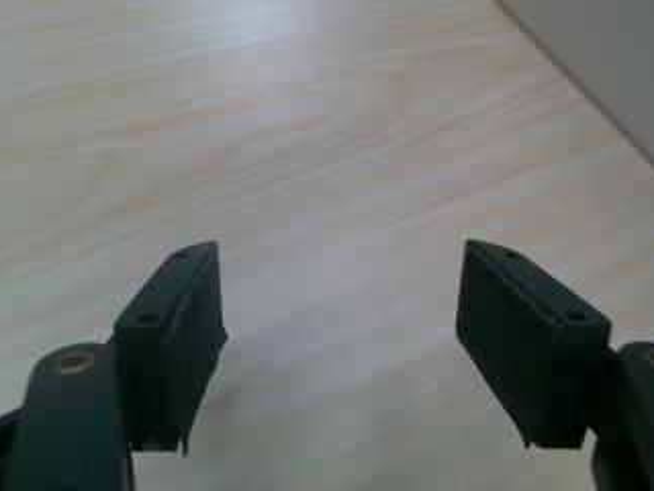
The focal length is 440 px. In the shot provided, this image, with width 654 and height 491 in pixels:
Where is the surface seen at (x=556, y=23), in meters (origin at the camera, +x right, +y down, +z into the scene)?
(0.103, -0.100, 0.206)

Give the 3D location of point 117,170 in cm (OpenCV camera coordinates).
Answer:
(-7.3, -2.6, 14.9)

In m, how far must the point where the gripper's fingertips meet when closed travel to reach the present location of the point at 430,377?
0.049

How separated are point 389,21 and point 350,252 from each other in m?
0.125

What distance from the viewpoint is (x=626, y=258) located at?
16.8cm

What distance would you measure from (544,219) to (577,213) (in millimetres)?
14

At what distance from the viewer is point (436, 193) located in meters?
0.168

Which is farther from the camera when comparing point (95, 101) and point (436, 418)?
point (95, 101)

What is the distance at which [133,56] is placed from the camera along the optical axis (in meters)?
0.174

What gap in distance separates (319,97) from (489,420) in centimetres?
13.2

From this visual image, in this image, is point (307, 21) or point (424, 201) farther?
point (307, 21)

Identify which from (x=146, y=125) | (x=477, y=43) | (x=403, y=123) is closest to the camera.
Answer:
(x=146, y=125)

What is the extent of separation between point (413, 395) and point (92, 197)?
121 millimetres

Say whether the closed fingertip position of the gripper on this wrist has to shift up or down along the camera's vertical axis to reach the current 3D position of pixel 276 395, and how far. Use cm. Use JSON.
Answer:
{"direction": "down", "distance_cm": 3.6}

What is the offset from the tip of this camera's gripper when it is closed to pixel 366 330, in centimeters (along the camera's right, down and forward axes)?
(0.9, 2.0, 2.6)

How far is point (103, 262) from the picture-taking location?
13.4 centimetres

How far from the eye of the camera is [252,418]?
122mm

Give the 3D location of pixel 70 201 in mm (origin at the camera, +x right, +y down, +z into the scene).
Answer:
(-85, -15, 141)

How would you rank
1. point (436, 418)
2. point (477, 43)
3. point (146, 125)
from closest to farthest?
point (436, 418)
point (146, 125)
point (477, 43)

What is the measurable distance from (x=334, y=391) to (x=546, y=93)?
16.4 centimetres

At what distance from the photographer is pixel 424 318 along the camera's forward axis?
14.4cm

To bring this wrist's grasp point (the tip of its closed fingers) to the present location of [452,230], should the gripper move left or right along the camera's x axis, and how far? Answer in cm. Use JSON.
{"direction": "right", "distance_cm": 4.2}

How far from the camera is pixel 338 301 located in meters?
0.142

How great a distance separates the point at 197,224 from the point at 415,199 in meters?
0.079

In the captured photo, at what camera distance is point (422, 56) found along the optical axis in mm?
203

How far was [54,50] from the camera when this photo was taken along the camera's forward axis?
168 mm
